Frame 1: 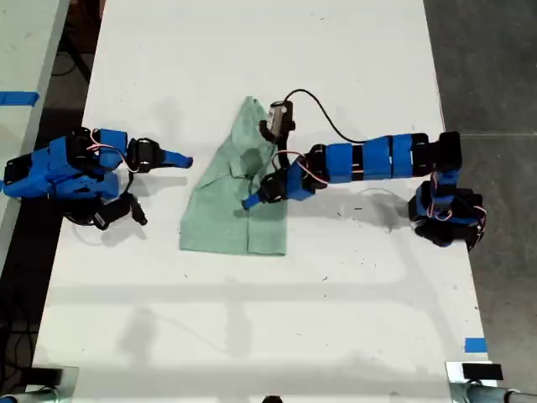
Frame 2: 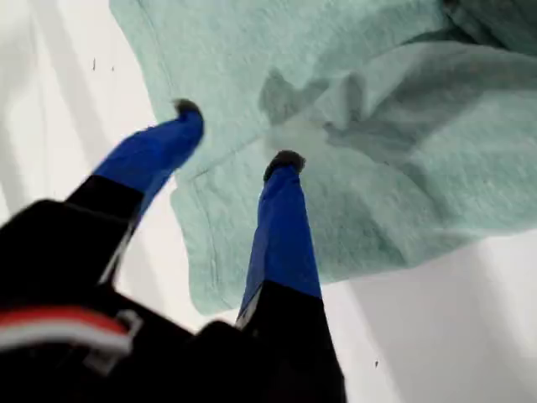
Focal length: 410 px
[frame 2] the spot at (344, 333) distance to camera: 24 centimeters
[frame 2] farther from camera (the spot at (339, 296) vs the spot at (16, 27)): the spot at (16, 27)
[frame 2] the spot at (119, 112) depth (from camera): 33 centimeters
